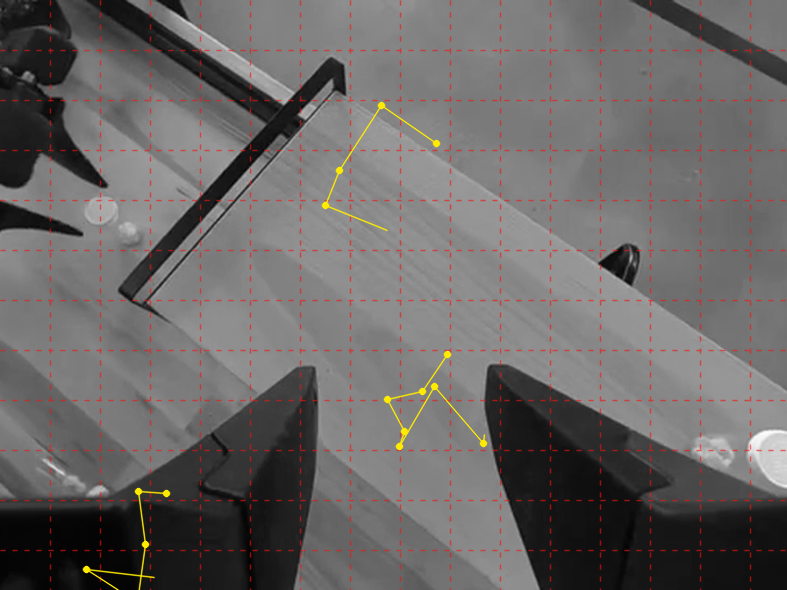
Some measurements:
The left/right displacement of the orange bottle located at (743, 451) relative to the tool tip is 185 mm to the right.
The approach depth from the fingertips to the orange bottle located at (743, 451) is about 129 mm.
